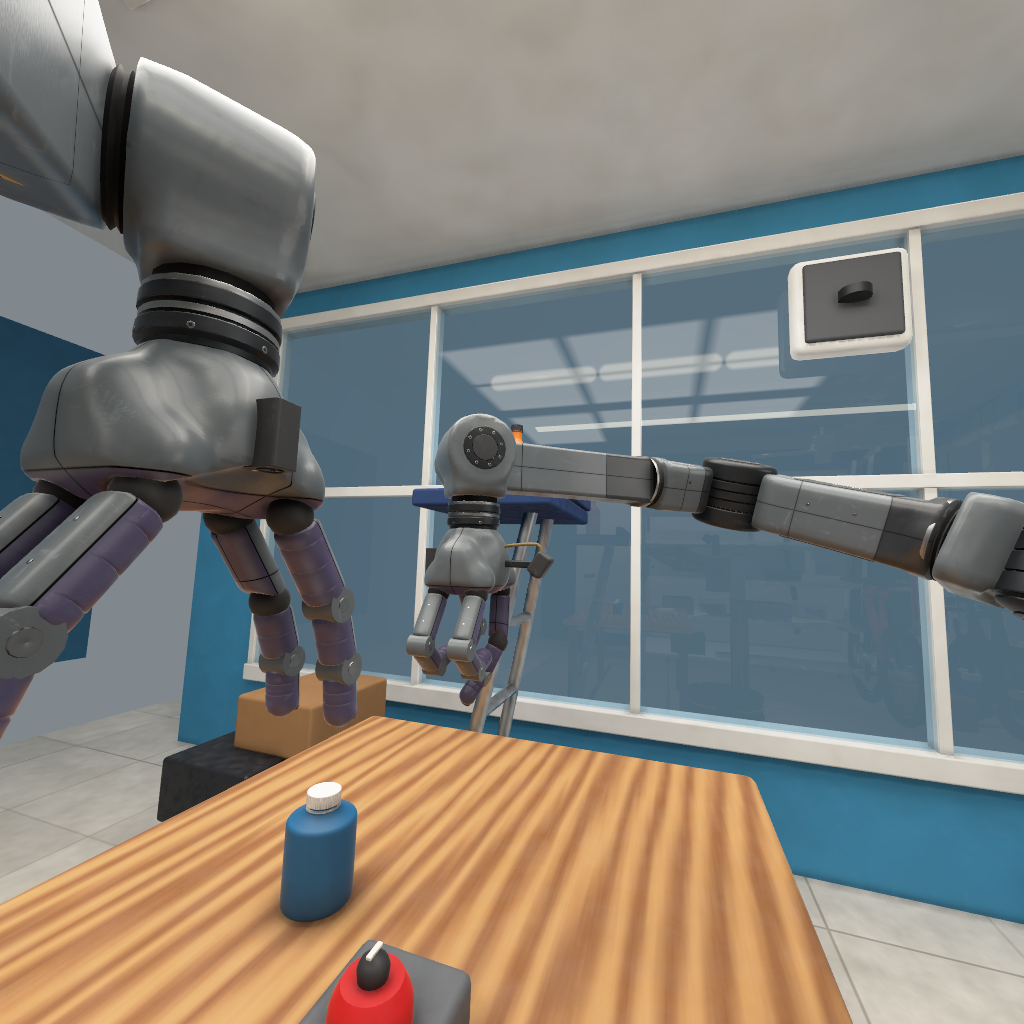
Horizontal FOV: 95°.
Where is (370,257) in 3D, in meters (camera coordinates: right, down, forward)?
(-0.864, -1.554, 2.831)

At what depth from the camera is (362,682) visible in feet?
6.606

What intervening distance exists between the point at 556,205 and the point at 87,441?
2.717 metres

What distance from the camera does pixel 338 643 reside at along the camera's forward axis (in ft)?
0.883

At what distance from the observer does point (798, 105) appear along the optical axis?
181.9 centimetres

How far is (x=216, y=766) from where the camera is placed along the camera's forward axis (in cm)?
161.5

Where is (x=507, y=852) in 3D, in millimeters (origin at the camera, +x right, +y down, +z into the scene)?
(-7, 511, 696)

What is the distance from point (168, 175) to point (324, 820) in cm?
65.5

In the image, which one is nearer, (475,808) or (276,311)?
(276,311)

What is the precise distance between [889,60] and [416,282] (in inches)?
92.10

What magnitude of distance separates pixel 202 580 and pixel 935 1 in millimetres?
4448

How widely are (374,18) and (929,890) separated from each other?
381.7cm

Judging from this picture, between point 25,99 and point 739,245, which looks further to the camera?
point 739,245

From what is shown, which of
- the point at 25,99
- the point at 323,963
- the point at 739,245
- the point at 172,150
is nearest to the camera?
the point at 25,99

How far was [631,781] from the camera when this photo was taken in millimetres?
938

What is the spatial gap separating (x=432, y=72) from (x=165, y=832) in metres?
2.391

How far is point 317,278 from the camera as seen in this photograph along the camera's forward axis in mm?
3064

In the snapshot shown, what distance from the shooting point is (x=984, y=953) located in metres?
1.593

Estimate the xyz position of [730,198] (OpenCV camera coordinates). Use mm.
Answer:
(1078, -1547, 2287)

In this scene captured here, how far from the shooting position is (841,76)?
170.7 centimetres

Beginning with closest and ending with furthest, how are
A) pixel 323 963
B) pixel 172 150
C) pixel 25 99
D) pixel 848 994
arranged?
1. pixel 25 99
2. pixel 172 150
3. pixel 323 963
4. pixel 848 994

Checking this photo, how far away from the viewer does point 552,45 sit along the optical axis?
1.637 meters

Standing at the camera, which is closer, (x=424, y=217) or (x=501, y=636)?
(x=501, y=636)
